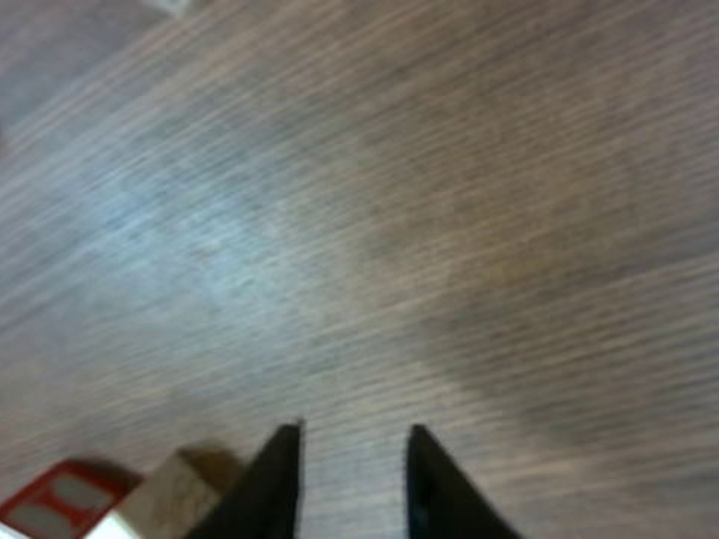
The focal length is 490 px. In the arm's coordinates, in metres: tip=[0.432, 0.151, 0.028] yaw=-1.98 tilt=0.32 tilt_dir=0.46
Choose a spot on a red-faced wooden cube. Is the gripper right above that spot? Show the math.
Red-faced wooden cube: at (60, 506)
Spot straight below the gripper: (388, 367)
Gap right in the picture: about -0.105 m
Gap up in the picture: about -0.057 m
Picture right, in the arm's axes = (cos(yaw), sin(yaw)) = (cos(-1.98), sin(-1.98)) = (-0.398, -0.917)
Picture up, in the arm's axes = (-sin(yaw), cos(yaw)) = (0.917, -0.398)
Move = gap right * picture right + gap up * picture up = -0.105 * (-0.398, -0.917) + (-0.057) * (0.917, -0.398) = (-0.010, 0.119) m
Goal = tip + move = (0.432, 0.151) + (-0.010, 0.119) = (0.422, 0.270) m
Distance to move = sqrt((-0.010)^2 + 0.119^2) = 0.119 m
Lined up (within 0.02 m)? 0.119 >= 0.02, so no
